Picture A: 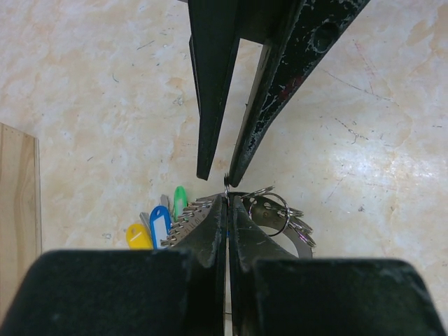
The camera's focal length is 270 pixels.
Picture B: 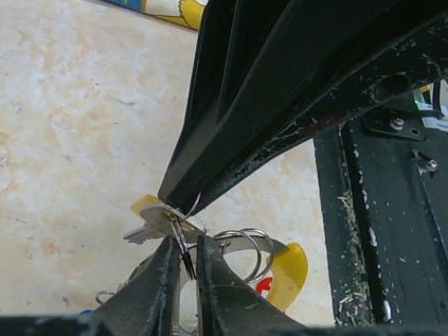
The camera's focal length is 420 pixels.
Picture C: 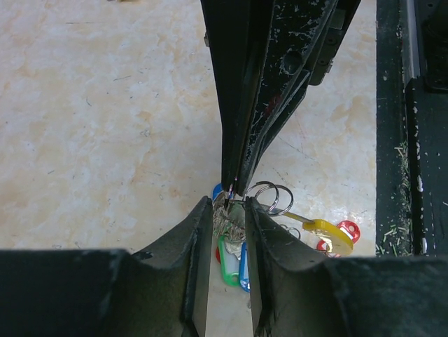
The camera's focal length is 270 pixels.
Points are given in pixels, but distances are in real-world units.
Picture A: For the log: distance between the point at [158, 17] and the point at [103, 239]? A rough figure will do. About 272 millimeters.
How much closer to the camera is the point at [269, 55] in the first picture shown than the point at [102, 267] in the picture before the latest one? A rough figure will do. 175 millimeters.
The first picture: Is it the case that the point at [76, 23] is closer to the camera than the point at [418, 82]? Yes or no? No.
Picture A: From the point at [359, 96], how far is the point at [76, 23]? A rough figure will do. About 390 millimeters.
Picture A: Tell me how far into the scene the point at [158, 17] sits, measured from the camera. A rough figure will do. About 341 millimeters.
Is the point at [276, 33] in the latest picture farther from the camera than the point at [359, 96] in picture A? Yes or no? No.
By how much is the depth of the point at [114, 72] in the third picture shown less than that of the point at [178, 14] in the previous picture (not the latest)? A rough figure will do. 98 millimeters.
